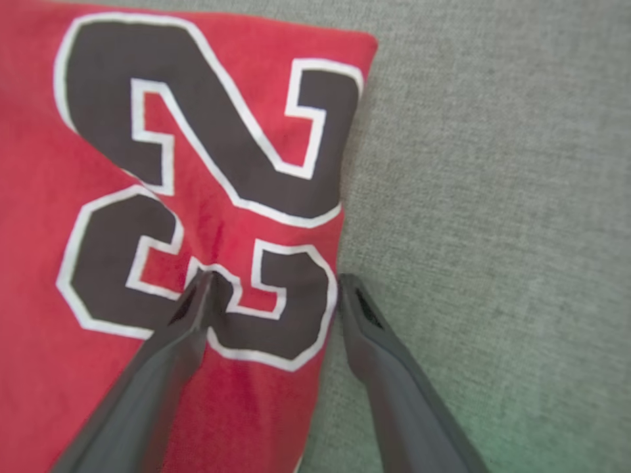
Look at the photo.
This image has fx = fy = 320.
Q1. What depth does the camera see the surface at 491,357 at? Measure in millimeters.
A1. 79 mm

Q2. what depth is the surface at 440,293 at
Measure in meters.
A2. 0.084 m

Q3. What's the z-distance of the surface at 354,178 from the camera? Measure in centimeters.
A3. 9.4 cm

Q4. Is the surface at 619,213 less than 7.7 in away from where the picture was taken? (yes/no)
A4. yes

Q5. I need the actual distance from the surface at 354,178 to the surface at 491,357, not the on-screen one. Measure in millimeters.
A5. 56 mm

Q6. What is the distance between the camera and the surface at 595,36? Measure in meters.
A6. 0.092 m

